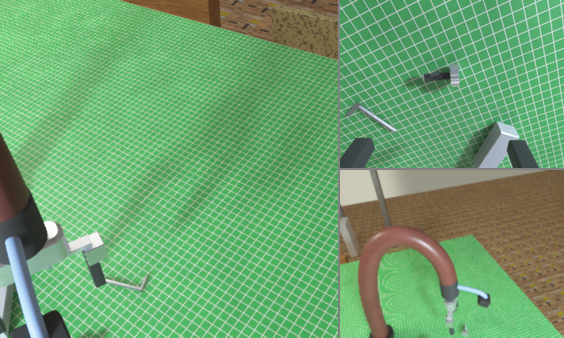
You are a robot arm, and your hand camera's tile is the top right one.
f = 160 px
Judge whether the bolt @ x=444, y=76 lies more than 110 mm away from the camera. Format: JSON
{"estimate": true}

Going by depth from the camera, is the point at x=427, y=21 the nearer one relative to the hex key @ x=370, y=115? Format: JSON
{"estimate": true}

Quick one: the block @ x=494, y=148 or the point at x=498, y=21, which is farther out from the camera? Format: JSON
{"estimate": "block @ x=494, y=148"}

What's the z-distance of the point at x=556, y=163 from the camera, in millimeters? Format: JSON
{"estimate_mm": 249}

Give me the depth of the point at x=536, y=118. Answer in millimeters. Format: JSON
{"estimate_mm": 210}

What's the camera depth reading for the point at x=477, y=26, in millimeters? Format: JSON
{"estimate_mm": 158}

